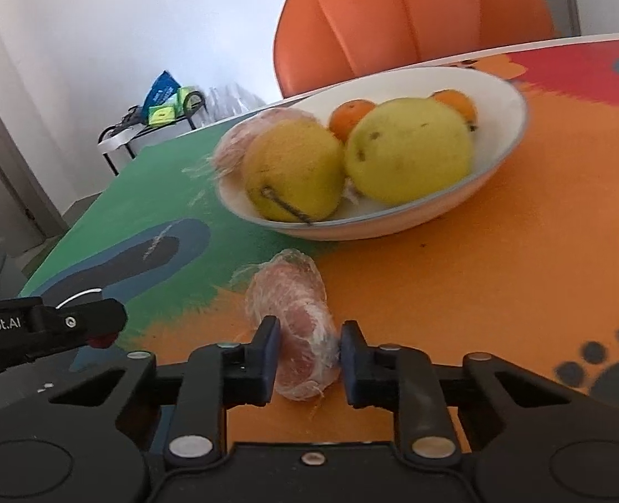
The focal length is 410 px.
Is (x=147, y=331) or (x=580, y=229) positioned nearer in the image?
(x=580, y=229)

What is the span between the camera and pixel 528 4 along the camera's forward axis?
0.483 metres

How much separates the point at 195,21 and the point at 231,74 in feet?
1.077

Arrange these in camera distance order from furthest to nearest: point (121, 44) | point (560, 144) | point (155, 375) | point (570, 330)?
point (121, 44) → point (560, 144) → point (570, 330) → point (155, 375)

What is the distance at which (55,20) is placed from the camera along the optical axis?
1.725 meters

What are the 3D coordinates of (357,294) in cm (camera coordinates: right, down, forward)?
(2.3, 2.1, 20.1)

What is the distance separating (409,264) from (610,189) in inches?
4.97

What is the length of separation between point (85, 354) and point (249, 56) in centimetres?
184.6

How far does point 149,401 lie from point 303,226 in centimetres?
12.5

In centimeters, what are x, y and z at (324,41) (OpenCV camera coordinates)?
(2.5, -35.9, 64.4)

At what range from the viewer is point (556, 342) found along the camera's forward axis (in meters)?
0.140

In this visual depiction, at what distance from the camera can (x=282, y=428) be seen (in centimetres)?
15.8

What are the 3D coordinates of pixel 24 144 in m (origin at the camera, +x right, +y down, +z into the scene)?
(-1.874, -0.672, 2.178)

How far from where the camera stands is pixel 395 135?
0.582 feet

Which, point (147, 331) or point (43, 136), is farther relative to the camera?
point (43, 136)

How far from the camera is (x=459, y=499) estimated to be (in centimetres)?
4.6

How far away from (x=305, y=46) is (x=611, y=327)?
647 millimetres

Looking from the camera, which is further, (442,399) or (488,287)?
(488,287)

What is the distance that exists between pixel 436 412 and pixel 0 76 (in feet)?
9.640

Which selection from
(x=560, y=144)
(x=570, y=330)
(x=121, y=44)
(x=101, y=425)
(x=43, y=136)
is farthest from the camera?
(x=43, y=136)

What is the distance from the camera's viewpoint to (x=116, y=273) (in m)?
0.304

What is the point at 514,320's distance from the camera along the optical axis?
15.6 cm

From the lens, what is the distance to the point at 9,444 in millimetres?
48
